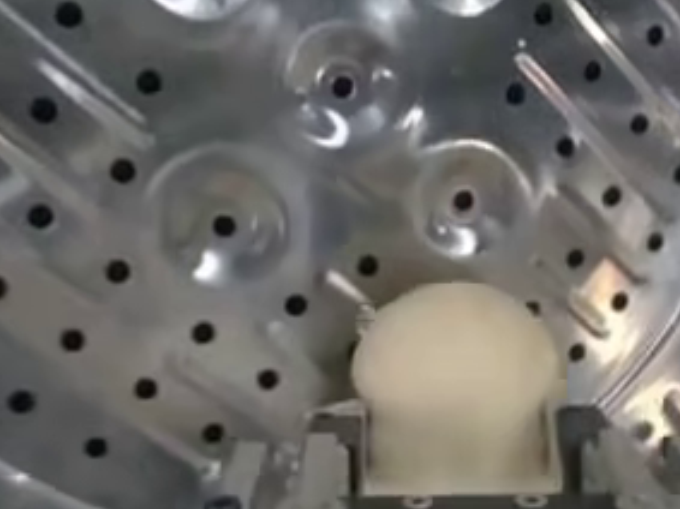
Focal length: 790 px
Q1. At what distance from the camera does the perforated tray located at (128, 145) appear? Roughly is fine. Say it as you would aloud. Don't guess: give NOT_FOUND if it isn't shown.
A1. Twenty-two centimetres

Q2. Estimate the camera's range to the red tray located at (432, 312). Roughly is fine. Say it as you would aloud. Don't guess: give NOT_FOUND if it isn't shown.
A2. NOT_FOUND

